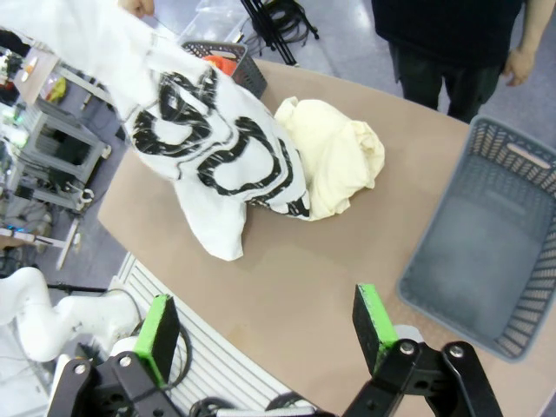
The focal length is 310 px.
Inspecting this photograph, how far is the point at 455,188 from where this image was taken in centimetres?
49.3

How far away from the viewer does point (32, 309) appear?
573mm

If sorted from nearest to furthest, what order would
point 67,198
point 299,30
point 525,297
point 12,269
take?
point 525,297
point 299,30
point 67,198
point 12,269

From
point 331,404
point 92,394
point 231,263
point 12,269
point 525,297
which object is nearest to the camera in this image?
point 92,394

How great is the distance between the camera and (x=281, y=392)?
681 millimetres

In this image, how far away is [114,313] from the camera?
823 millimetres

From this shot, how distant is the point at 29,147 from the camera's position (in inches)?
64.85

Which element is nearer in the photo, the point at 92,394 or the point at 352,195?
the point at 92,394

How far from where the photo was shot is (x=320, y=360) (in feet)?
1.737

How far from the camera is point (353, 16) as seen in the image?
168.4 centimetres

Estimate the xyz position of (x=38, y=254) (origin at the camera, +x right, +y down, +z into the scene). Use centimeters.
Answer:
(-241.6, 39.2, 251.3)

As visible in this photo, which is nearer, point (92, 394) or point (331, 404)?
point (92, 394)

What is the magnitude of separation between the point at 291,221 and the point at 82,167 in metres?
2.181

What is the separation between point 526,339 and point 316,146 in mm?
465

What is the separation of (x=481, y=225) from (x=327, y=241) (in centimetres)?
28.1

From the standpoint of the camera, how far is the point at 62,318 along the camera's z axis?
25.21 inches

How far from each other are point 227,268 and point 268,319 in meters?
0.137

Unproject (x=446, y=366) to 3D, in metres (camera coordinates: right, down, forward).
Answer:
(0.054, 0.048, 0.083)

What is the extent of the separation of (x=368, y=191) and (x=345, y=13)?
67.88 inches

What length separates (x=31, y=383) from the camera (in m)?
1.733

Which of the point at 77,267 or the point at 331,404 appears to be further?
the point at 77,267

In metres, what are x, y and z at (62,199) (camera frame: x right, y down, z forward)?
(-1.690, -0.130, 2.061)

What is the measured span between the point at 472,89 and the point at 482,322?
0.597m
